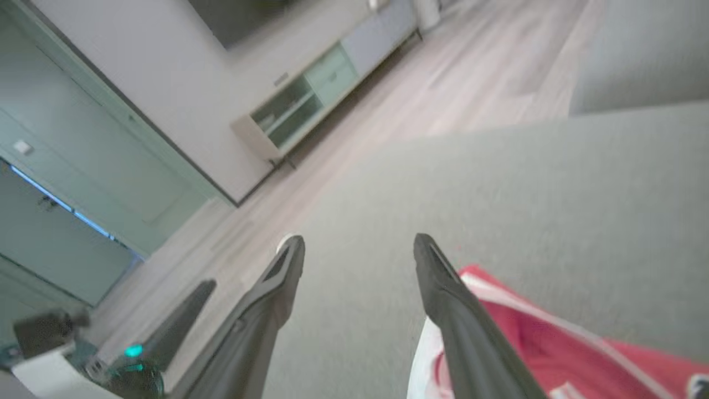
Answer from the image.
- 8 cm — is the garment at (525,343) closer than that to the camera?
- No.
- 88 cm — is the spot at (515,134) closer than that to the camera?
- Yes.
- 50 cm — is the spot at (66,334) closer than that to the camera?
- Yes.
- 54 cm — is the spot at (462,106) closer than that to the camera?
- No.
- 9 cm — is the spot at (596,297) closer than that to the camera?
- No.
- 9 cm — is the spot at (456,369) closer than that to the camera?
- Yes.
